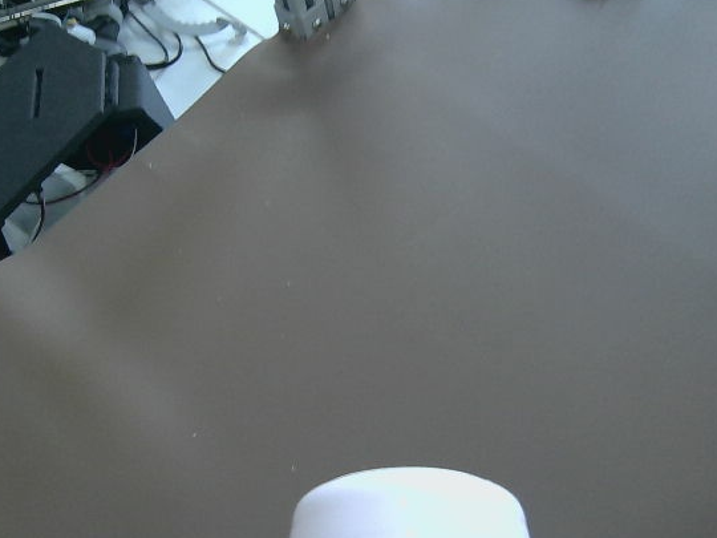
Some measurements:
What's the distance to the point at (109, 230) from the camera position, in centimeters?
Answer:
47.6
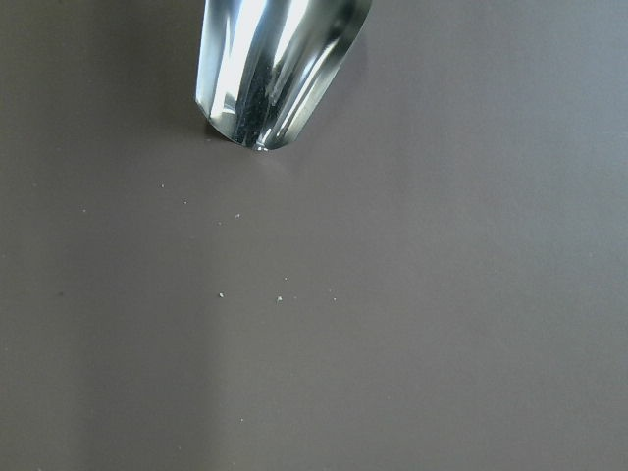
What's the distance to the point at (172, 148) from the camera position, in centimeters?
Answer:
30.5
